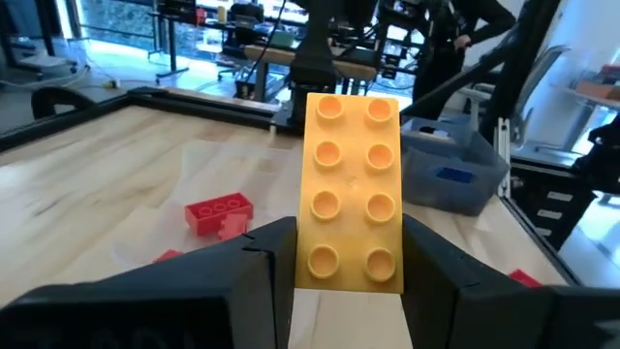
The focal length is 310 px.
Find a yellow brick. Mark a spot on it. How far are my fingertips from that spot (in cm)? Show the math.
Where the fingertips would meet: pixel (342, 232), depth ≈ 11.0 cm
Yellow brick: pixel (354, 189), depth ≈ 9.7 cm
Ahead = object depth − fingertip depth = 9.7 − 11.0 = -1.3 cm
Right of the fingertips ≈ 0.2 cm
Down from the fingertips ≈ -1.5 cm
Straight-line distance = √(ahead² + right² + down²) = √((-1.3)² + 0.2² + (-1.5)²) = 2.0 cm
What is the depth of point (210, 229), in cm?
32.3
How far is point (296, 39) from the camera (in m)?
2.25
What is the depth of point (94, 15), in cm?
402.1
